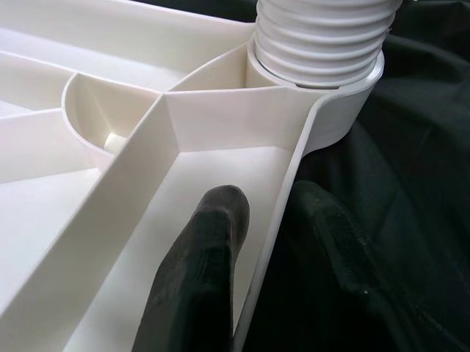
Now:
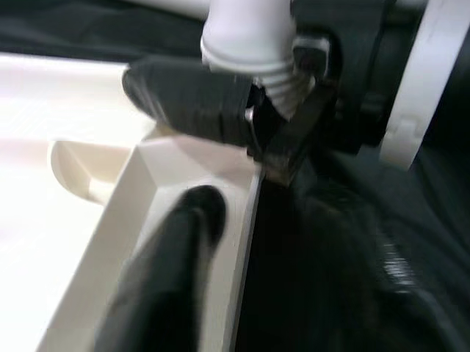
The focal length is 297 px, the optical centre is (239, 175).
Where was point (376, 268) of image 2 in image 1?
on the gripper
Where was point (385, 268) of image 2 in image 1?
on the gripper
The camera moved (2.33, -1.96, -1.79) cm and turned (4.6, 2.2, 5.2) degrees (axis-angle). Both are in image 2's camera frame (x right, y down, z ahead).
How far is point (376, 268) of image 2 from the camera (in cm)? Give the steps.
Same point in image 1: it moves with the camera, so can't triangulate
Depth by eye ~ 6.3 cm
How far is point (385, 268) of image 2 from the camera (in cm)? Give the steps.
Same point in image 1: it moves with the camera, so can't triangulate
Depth by eye ~ 6.2 cm
